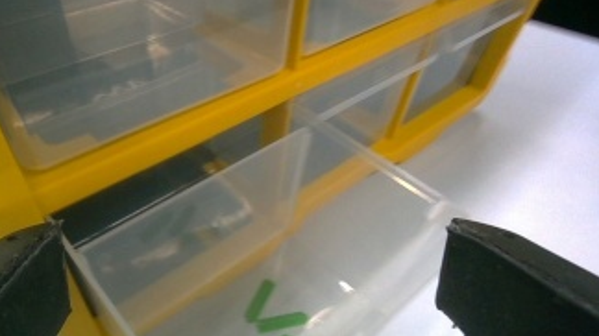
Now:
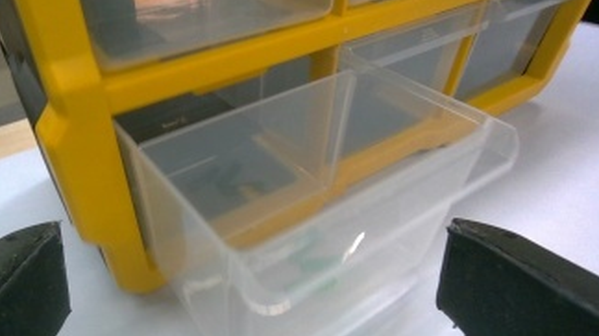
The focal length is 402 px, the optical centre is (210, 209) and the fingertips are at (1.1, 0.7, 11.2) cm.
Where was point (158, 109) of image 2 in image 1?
[102, 194]
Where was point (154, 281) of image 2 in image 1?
out of view
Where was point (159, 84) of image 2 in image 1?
[99, 174]
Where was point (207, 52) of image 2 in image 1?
[155, 129]
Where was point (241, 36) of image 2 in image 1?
[189, 106]
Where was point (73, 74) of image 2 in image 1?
out of view
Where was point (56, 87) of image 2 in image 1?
out of view
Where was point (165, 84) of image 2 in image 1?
[106, 173]
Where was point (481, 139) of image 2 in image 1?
[431, 214]
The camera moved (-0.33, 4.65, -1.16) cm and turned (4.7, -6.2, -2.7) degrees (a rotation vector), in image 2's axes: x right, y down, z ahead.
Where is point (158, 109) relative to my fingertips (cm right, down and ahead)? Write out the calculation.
Match in image 1: (102, 194)
Lens distortion: small
Corrected for the turn = (102, 194) rotated by (-4.7, 6.2, 2.7) degrees = (148, 223)
Parallax in y = 223 − 109 = 114 px
Pixels from centre = 223 − 209 = 14 px
Depth = (focal length × move down − pixels from centre × move ahead) ÷ parallax = (402 × 4.65 − 14 × (-1.16)) ÷ 114 = (1869.3 − (-16.24)) ÷ 114 = 1885.54 ÷ 114 = 16.5 cm
Right of the camera = (x − centre x) × depth ÷ focal length = (158 − 210) × 16.5 ÷ 402 = -2.1 cm
Down from the camera = (y − centre y) × depth ÷ focal length = (109 − 209) × 16.5 ÷ 402 = -4.1 cm
From the fingertips = (right, down, depth) − fingertips = (-2.1, -4.1, 16.5) − (1.1, 0.7, 11.2) = (-3.2, -4.8, 5.3) cm
Between the fingers? no
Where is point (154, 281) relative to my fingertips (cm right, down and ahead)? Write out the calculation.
Match in image 1: out of view, so can't triangulate
Depth ≈ 20.7 cm
Right of the camera = (x − centre x) × depth ÷ focal length = (154 − 210) × 20.7 ÷ 402 = -2.9 cm
Down from the camera = (y − centre y) × depth ÷ focal length = (281 − 209) × 20.7 ÷ 402 = 3.7 cm
From the fingertips = (right, down, depth) − fingertips = (-2.9, 3.7, 20.7) − (1.1, 0.7, 11.2) = (-4.0, 3.0, 9.5) cm
Between the fingers? no
